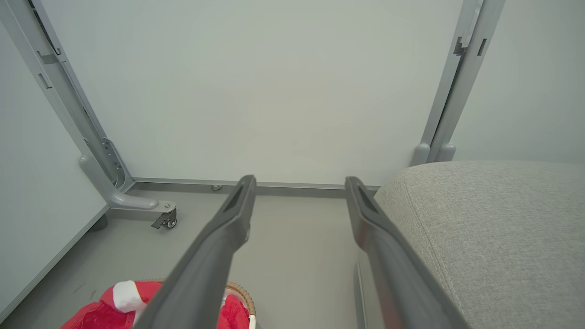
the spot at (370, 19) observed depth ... 0.46 m.
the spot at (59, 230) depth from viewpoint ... 0.52 m.
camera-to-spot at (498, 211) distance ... 0.25 m.
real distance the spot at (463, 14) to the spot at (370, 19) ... 0.18 m.
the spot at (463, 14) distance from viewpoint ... 0.43 m.
